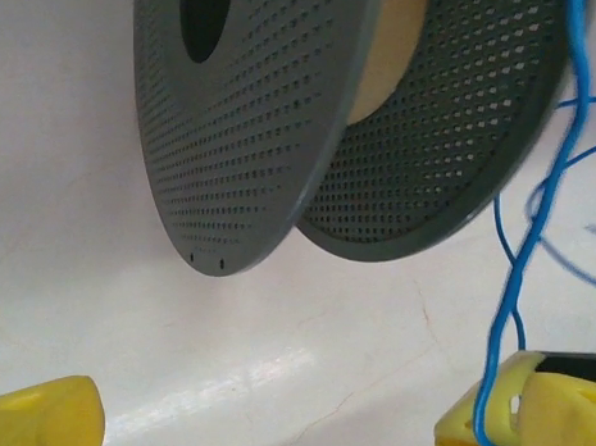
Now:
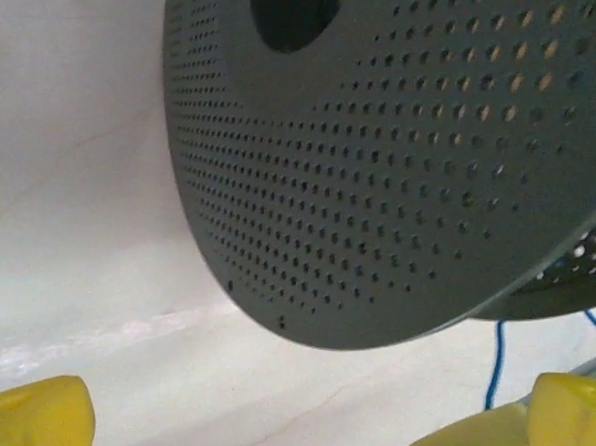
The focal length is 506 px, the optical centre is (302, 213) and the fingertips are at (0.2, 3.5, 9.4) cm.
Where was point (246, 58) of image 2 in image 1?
[182, 75]
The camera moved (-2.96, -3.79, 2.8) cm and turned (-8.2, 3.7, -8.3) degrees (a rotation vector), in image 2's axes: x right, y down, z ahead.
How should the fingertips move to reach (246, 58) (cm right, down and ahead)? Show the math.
In image 1: (182, 75)
Lens distortion: small
Without the rotation = (182, 75) rotated by (8.2, -3.7, 8.3) degrees = (168, -29)
Disparity in y = -29 - 58 = -87 px
Pixels from centre = -29 - 213 = -242 px
Depth = (focal length * move down - pixels from centre * move ahead) / disparity = (506 * (-3.79) - (-242) * 2.8) / (-87) = (-1917.74 - (-677.6)) / (-87) = -1240.14 / (-87) = 14.3 cm
Right of the camera = (x - centre x) * depth / focal length = (246 - 302) * 14.3 / 506 = -1.6 cm
Down from the camera = (y - centre y) * depth / focal length = (58 - 213) * 14.3 / 506 = -4.4 cm
From the fingertips = (right, down, depth) - fingertips = (-1.6, -4.4, 14.3) - (0.2, 3.5, 9.4) = (-1.8, -7.9, 4.9) cm
If I closed now, would that point be between the fingertips? no
